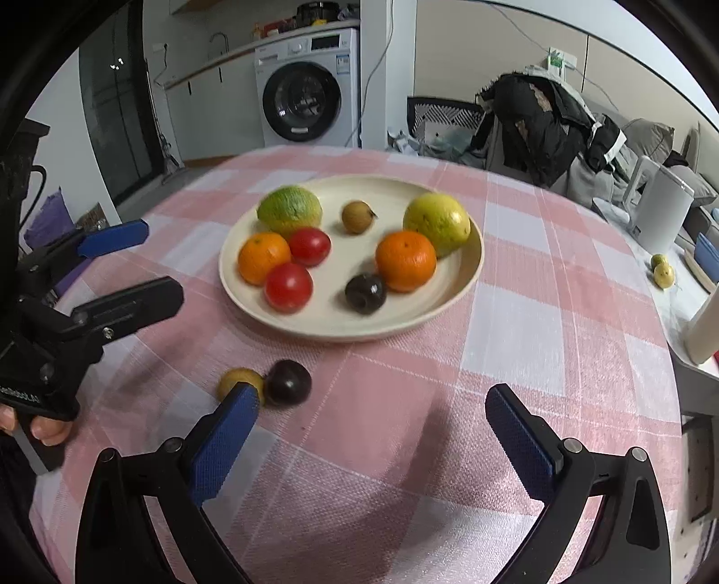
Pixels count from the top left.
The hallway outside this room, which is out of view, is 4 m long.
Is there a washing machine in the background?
Yes, there is a white washing machine in the background.

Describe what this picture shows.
A plate of small round fruits sits on a pink-and-white checked tablecloth, with two more fruits beside it, black gripper parts in the foreground and at the left, and a room behind.

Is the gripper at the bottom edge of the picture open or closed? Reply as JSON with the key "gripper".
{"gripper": "open"}

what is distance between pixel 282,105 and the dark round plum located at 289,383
163.8 cm

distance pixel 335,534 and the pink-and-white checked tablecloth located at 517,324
16.6 cm

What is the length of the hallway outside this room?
The hallway is 4 m long.

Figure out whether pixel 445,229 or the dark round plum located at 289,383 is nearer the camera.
the dark round plum located at 289,383

